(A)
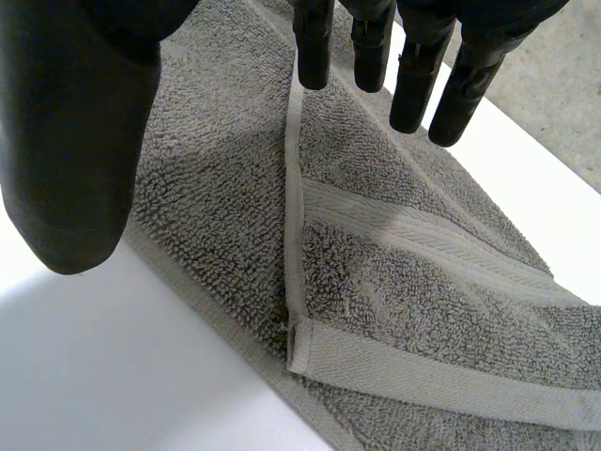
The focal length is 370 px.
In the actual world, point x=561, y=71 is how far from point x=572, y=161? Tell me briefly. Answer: Approximately 14.2 centimeters.
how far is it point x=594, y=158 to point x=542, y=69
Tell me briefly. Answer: I'd say 16.4 centimeters.
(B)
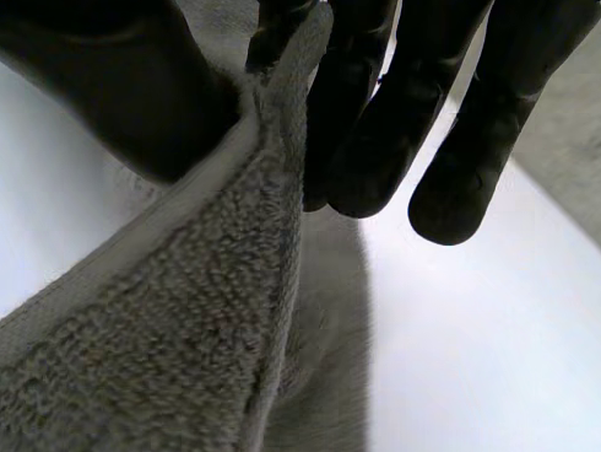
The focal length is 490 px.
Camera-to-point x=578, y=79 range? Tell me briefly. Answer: I'd estimate 53.9 centimeters.
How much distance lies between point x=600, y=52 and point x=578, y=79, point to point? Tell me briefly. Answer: That's roughly 3.2 centimeters.
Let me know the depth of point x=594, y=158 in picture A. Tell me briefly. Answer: Estimated at 57.8 centimeters.
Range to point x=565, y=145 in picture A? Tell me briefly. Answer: That's 59.1 centimeters.
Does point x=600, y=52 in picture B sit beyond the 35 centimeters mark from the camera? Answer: Yes
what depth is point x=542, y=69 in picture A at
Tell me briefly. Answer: Approximately 56.8 centimeters.
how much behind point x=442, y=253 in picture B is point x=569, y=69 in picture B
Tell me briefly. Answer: Something like 12.5 centimeters.
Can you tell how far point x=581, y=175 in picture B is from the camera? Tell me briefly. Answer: Approximately 55.6 centimeters.
